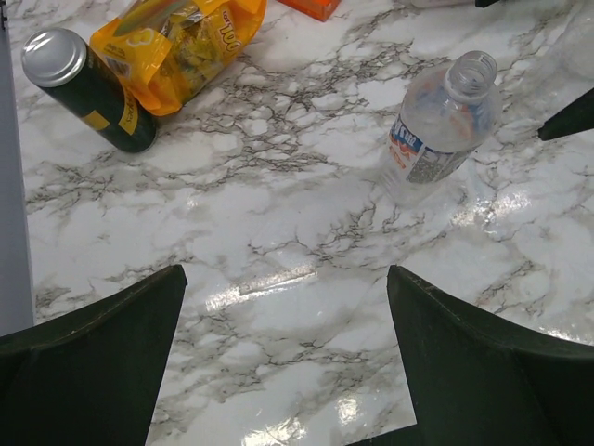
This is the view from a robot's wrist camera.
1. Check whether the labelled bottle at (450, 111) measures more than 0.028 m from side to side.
yes
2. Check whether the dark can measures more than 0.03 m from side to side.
yes
